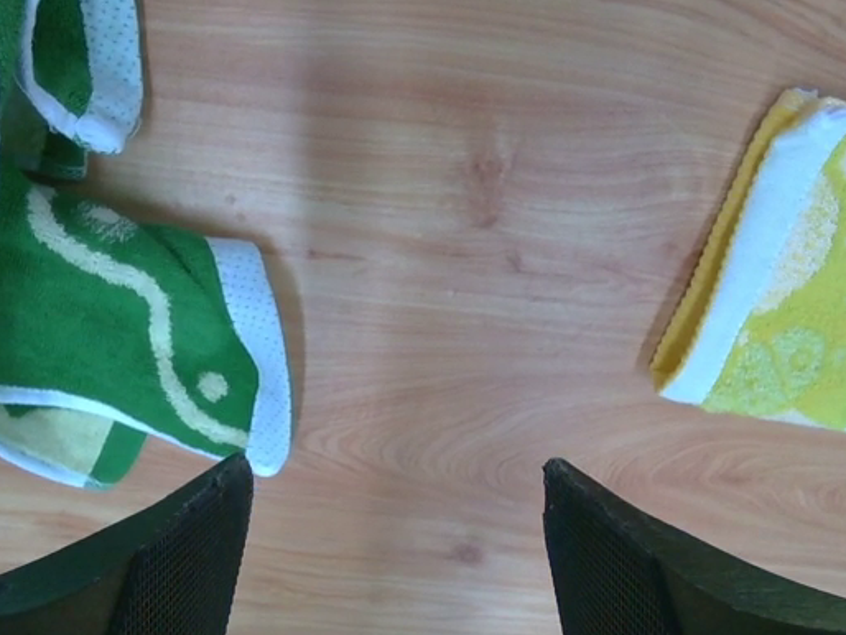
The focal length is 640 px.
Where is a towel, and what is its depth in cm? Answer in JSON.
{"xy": [794, 323], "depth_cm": 24.5}
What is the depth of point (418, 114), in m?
0.220
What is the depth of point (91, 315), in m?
0.227
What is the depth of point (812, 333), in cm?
24.7
